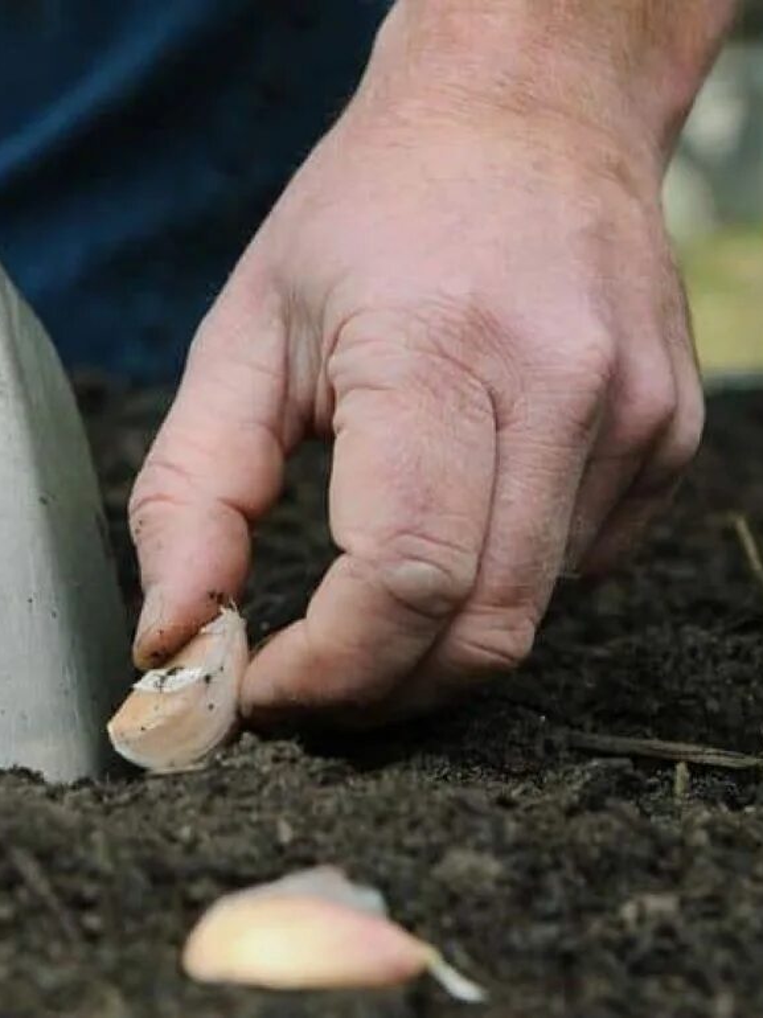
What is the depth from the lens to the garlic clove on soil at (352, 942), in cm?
59.3
